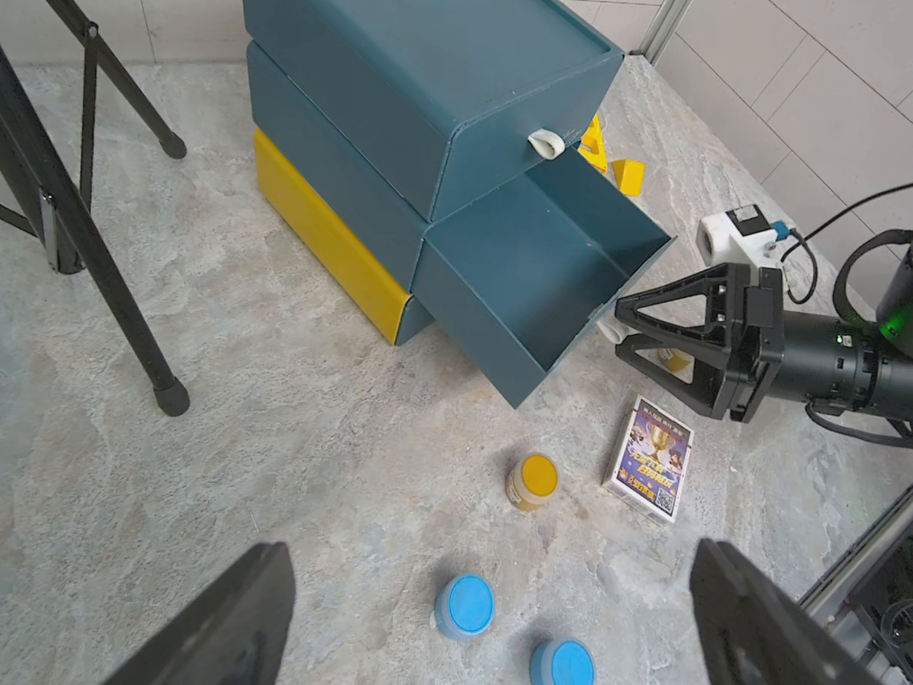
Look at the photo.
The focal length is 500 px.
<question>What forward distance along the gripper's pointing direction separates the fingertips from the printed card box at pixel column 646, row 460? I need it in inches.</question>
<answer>9.8 in in the pointing direction.</answer>
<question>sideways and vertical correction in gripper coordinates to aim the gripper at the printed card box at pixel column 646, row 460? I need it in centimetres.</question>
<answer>It's 12.9 cm right and 23.4 cm down.</answer>
